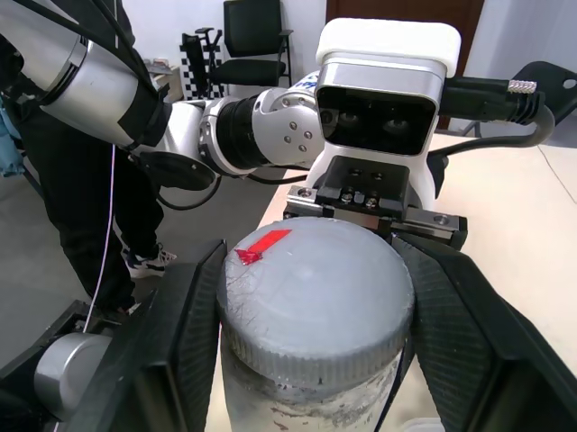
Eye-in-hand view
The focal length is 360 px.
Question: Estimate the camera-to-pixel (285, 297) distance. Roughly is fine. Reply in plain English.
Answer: 3 in, roughly.

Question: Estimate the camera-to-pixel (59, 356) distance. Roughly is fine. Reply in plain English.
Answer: 12 in, roughly.

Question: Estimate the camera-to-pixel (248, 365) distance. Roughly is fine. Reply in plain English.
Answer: 3 in, roughly.

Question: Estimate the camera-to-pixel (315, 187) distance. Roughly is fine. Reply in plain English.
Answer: 7 in, roughly.

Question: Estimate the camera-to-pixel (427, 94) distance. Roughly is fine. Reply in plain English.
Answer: 4 in, roughly.

